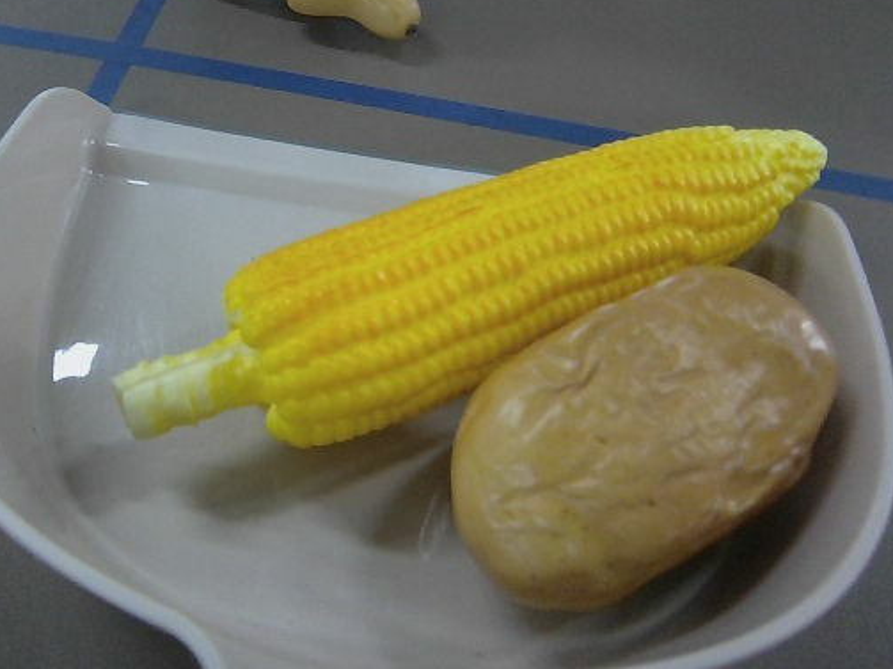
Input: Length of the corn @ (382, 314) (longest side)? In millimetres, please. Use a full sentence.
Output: The real-world length of the corn @ (382, 314) comes to approximately 199 millimetres.
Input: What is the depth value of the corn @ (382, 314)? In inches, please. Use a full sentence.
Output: The corn @ (382, 314) has a depth from the camera of 7.2 inches.
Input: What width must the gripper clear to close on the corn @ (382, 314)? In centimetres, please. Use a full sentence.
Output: Measured across, the corn @ (382, 314) comes to 4.4 centimetres.
